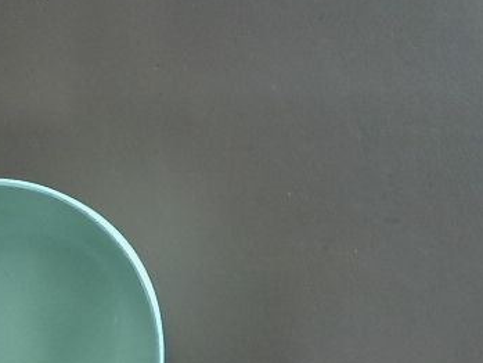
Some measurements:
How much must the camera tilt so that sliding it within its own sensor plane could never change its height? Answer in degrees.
about 4 degrees
